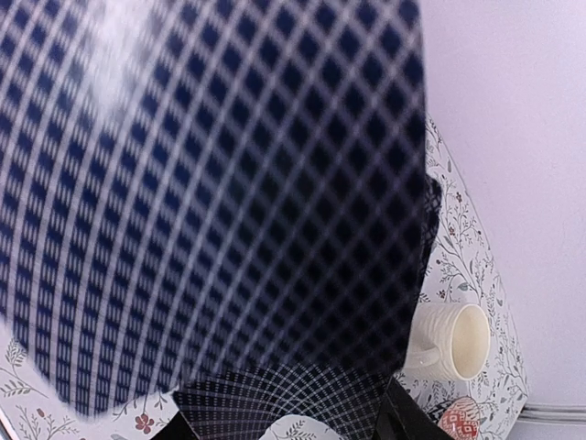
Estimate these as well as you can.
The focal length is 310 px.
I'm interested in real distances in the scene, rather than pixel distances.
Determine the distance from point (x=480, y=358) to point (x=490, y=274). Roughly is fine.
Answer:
0.23 metres
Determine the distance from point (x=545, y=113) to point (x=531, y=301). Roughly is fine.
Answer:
0.34 metres
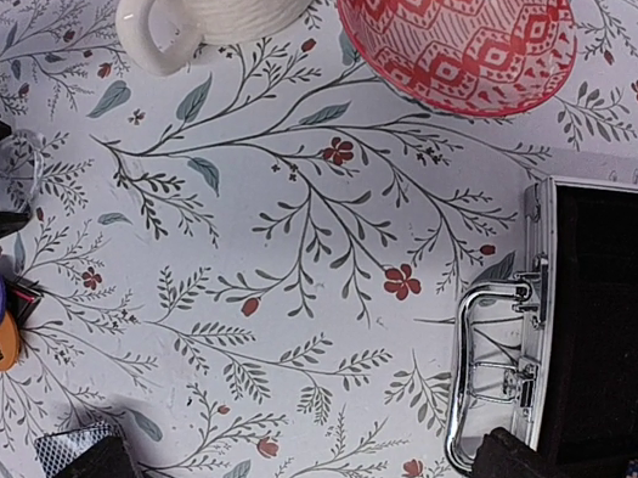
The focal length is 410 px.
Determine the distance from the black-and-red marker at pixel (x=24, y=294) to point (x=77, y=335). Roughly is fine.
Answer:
0.05 metres
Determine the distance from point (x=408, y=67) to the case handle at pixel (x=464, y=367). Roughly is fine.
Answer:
0.16 metres
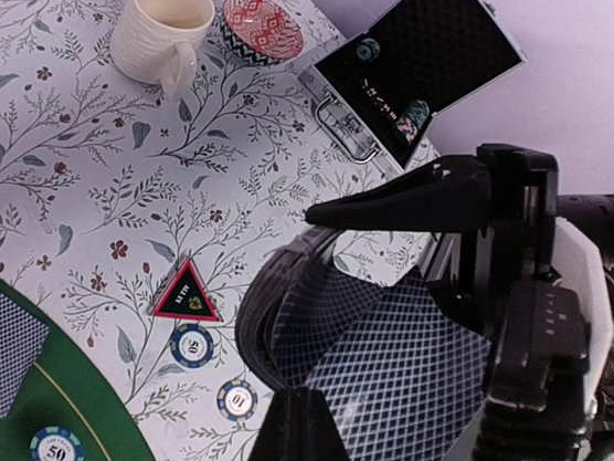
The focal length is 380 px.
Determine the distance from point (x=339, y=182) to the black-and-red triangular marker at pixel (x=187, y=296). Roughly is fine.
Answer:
0.25 metres
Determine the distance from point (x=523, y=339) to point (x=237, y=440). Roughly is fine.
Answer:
0.31 metres
